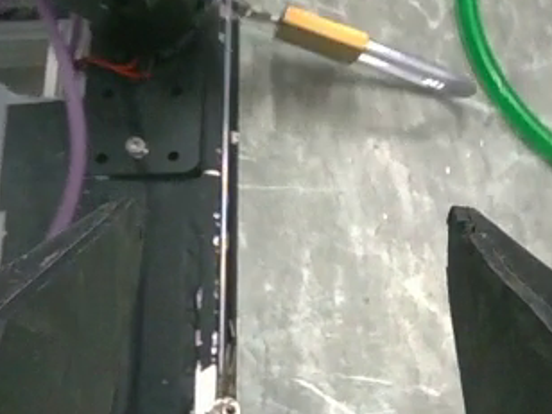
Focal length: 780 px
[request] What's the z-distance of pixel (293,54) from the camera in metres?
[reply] 0.462
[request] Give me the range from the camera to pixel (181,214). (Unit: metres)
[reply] 0.436
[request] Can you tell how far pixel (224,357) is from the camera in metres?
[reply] 0.413
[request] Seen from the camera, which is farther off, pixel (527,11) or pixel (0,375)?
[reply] pixel (527,11)
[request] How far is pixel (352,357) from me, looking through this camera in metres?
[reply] 0.407
